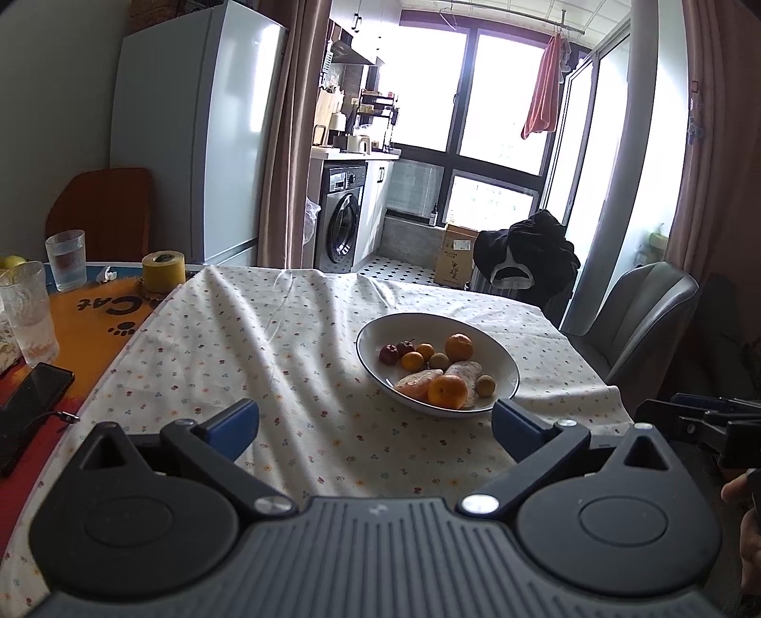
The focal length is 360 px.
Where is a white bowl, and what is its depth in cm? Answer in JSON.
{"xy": [397, 327], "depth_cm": 48.7}
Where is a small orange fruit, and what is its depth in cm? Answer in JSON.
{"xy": [447, 391], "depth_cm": 36.1}
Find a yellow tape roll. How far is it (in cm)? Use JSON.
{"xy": [162, 269], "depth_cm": 50.8}
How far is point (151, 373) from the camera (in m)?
0.348
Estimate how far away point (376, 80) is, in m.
2.568
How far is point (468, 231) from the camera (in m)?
2.623
